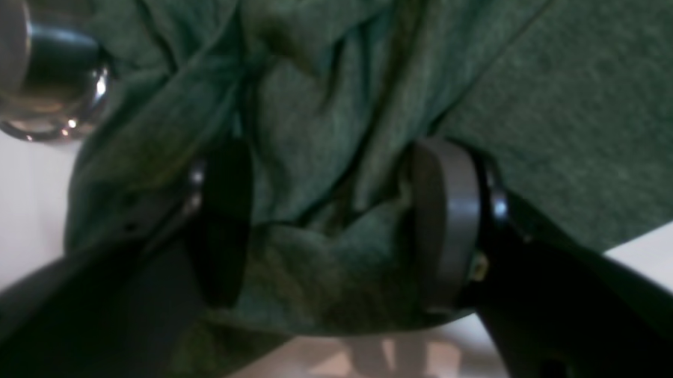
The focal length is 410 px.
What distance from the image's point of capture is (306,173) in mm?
115

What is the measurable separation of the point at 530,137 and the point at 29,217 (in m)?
0.199

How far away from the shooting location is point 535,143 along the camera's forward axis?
0.104 meters

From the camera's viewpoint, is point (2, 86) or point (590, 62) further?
point (2, 86)

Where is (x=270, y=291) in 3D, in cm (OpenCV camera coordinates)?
(-1.9, 3.0, 12.0)

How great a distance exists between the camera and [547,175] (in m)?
0.104

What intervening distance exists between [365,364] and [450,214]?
87 mm

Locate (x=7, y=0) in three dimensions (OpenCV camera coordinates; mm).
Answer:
(-109, -62, 133)

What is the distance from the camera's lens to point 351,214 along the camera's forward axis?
0.115 metres

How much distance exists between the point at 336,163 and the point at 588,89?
6.6 centimetres

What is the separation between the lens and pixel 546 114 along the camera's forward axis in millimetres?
102

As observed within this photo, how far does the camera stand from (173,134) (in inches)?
4.70

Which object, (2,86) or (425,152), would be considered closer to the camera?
(425,152)

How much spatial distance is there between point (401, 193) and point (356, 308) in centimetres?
3.5

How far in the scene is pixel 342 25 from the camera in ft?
0.353

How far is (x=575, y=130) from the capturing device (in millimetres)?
101

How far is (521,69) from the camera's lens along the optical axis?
0.102 meters

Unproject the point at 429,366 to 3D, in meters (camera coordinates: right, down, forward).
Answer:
(0.031, 0.059, 0.136)

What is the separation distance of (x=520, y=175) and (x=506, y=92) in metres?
0.022
